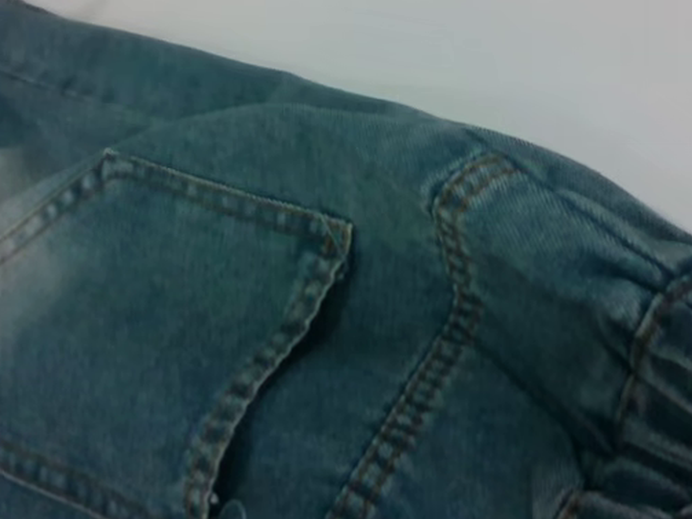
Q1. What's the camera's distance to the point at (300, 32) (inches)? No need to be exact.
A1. The depth is 15 in.

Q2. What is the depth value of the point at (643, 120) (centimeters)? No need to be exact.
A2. The camera is 28 cm from the point at (643, 120).

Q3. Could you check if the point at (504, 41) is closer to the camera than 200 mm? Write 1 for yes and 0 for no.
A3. 0

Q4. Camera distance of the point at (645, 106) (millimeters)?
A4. Around 285 mm.

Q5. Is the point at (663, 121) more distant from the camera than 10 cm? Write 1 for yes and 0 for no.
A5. 1

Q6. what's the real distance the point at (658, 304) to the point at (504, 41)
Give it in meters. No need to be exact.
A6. About 0.17 m apart.

